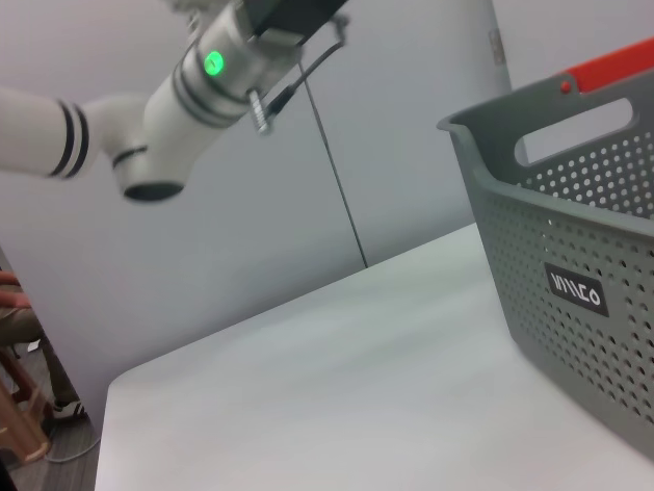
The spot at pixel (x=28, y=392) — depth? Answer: 286.3 centimetres
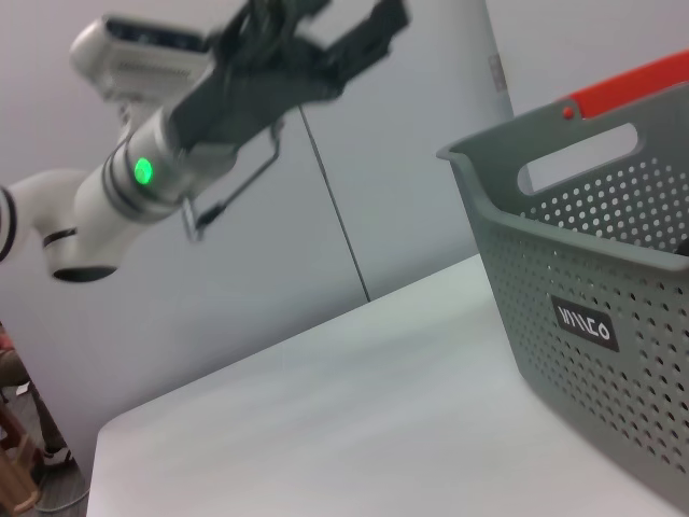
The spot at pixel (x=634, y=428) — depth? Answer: 35.7 centimetres
